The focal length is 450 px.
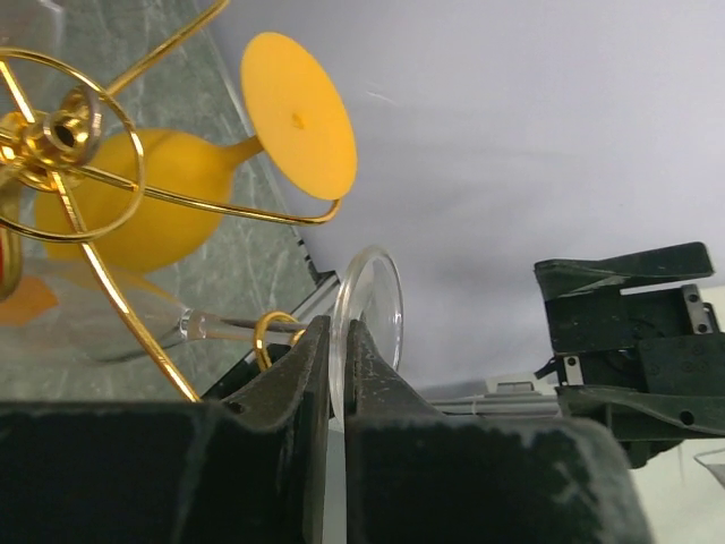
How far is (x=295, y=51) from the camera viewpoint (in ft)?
0.647

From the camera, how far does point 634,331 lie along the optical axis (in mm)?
297

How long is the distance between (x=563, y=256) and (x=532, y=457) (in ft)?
2.285

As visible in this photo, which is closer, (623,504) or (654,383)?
(623,504)

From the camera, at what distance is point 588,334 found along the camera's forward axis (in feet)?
0.974

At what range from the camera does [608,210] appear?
2.024 feet

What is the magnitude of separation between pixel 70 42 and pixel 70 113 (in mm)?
467

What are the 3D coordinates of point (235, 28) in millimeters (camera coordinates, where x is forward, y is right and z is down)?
(681, -195, -381)

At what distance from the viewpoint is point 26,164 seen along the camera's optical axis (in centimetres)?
12.5

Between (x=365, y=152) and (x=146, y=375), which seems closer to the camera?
(x=146, y=375)

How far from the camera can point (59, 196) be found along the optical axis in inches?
5.15

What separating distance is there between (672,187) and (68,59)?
0.740m

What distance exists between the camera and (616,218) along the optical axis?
2.030 ft

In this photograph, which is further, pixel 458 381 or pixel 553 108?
pixel 458 381

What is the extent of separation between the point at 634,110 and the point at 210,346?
1.999 ft

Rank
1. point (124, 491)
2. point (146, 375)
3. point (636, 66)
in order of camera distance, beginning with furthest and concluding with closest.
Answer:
point (636, 66) → point (146, 375) → point (124, 491)

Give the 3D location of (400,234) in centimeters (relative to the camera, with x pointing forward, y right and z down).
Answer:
(73.2, 6.5, -6.8)

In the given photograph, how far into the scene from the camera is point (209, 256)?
573mm

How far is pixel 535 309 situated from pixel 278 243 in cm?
42.6

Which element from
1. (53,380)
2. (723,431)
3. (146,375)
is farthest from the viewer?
(146,375)

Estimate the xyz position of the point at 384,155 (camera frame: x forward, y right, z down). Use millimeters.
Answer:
(683, 36, -184)

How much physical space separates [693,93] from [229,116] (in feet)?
2.008

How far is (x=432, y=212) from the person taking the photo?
0.698 metres
